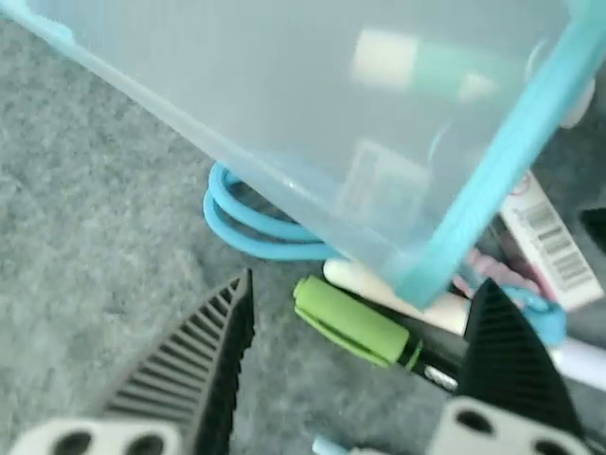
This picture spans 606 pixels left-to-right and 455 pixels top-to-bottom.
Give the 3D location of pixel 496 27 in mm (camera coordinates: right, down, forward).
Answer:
(68, -67, 146)

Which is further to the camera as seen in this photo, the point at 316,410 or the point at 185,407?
the point at 316,410

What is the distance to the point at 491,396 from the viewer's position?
0.259 feet

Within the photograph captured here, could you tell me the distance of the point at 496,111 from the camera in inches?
5.66

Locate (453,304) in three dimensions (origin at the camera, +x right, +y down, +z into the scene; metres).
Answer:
(0.051, 0.025, 0.139)

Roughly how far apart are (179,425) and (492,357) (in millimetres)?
63

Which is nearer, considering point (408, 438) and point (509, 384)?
point (509, 384)

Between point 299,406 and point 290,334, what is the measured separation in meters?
0.024

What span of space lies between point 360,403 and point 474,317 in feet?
0.195

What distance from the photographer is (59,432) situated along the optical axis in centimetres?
7.2

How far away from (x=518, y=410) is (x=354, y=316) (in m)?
0.067

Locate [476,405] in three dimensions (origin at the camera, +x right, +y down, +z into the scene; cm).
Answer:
(3.1, 3.0, 7.3)

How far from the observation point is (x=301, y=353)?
0.148m

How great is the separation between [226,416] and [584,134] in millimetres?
144

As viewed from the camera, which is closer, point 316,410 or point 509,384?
point 509,384

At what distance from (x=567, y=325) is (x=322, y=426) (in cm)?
8.7

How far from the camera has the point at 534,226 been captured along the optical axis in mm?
138

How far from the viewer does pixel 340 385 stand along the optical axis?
0.147 meters

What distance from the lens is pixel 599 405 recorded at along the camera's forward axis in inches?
5.38

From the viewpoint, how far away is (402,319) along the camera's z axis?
0.146 metres

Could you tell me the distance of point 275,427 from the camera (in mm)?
147
